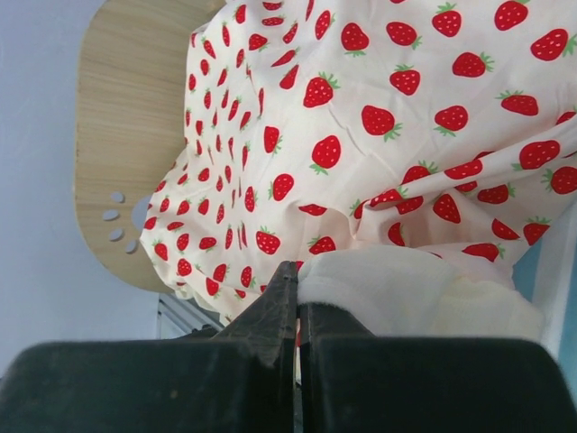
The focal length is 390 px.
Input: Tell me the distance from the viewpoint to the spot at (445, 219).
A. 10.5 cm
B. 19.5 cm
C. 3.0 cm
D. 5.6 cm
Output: B
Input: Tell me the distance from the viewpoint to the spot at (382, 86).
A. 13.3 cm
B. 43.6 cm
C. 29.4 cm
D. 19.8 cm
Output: D
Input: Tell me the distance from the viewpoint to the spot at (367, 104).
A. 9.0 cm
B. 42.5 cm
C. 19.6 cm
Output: C
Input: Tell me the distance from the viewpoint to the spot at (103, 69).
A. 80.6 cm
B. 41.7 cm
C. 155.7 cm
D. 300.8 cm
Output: B
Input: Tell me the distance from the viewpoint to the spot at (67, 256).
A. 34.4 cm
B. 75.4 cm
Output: B
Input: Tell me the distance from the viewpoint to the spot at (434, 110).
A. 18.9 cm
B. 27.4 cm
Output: A
